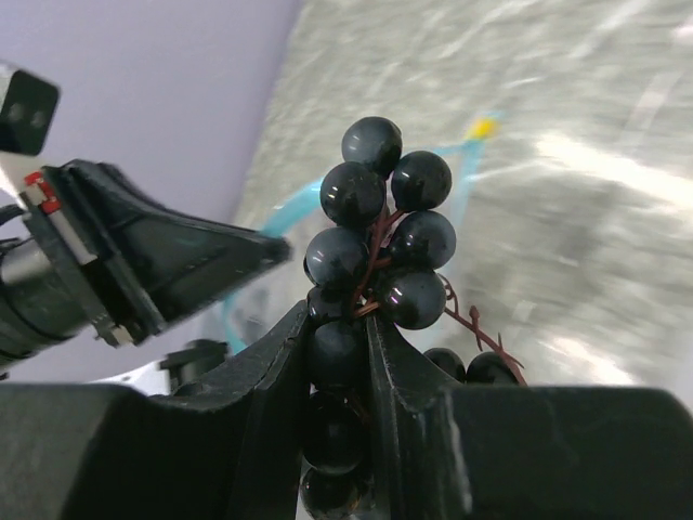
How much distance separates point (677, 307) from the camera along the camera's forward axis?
25.8cm

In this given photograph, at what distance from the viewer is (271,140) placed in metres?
0.648

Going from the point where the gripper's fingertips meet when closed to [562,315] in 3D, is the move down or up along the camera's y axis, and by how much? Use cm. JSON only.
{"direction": "down", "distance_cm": 2.4}

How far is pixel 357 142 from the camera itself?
0.127 m

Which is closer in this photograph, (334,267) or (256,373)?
(256,373)

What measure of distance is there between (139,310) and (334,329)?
150 millimetres

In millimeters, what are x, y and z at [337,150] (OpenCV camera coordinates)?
(-22, -132, 521)

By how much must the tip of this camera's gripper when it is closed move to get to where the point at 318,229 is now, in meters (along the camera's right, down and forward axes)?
(-0.040, -0.055, 0.391)

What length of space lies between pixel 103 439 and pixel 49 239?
8.41 inches

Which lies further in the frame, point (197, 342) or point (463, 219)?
point (197, 342)

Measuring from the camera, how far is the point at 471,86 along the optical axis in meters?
0.381

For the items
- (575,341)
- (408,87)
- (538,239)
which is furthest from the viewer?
(408,87)

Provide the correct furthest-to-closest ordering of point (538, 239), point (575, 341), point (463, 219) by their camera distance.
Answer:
point (463, 219) → point (538, 239) → point (575, 341)

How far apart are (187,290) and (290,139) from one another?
1.350 ft

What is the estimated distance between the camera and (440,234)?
12.4 centimetres

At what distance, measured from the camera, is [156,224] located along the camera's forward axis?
0.232 meters

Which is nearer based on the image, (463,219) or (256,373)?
(256,373)

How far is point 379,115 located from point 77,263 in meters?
0.346

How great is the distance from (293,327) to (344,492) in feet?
0.150

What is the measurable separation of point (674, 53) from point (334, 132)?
349 mm

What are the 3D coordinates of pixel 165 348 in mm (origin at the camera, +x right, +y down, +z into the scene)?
(-367, 175, 818)

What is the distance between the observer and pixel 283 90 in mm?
631

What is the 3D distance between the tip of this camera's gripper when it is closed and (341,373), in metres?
0.037

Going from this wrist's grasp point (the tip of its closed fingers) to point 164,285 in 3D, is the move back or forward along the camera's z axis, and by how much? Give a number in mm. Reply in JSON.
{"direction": "forward", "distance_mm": 87}

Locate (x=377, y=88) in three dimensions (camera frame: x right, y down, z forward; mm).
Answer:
(25, -189, 475)

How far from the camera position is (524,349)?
0.329 meters

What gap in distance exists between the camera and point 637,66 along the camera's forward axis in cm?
28.3
